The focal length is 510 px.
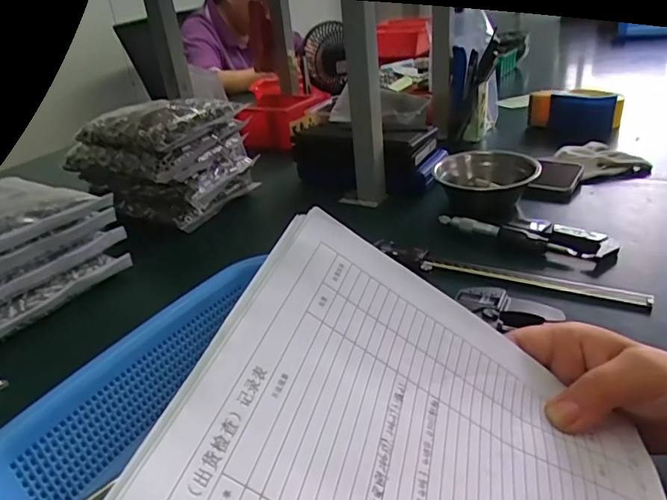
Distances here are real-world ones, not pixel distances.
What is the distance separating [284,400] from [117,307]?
0.456 metres

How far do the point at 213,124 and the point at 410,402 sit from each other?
0.517m

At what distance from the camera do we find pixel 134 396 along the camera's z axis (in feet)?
1.227

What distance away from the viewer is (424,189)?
66.1 centimetres

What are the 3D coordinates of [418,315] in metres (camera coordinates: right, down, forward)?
(0.043, 0.033, 0.257)

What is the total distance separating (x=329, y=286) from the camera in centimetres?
24.0

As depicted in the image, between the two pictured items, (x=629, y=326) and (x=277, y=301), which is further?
(x=629, y=326)

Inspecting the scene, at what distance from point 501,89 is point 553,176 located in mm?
467

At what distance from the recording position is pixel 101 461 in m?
0.354

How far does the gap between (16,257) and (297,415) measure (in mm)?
420

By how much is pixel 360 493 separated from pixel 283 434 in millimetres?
34

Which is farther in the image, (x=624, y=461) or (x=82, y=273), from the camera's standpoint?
(x=82, y=273)

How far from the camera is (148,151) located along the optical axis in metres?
0.622

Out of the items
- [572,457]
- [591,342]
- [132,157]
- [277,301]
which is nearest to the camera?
[277,301]

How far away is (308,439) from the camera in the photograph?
18.5 cm

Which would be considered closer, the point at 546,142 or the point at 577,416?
the point at 577,416

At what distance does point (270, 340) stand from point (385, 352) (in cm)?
5.7

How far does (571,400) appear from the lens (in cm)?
25.4

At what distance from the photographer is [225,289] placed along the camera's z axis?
41.3 centimetres

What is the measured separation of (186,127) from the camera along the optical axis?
0.625 m

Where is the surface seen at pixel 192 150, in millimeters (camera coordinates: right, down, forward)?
(-175, -124, 636)

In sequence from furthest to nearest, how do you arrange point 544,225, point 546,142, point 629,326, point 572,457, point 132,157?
point 546,142
point 132,157
point 544,225
point 629,326
point 572,457

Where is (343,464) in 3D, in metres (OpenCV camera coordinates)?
(0.004, 0.077, 0.185)
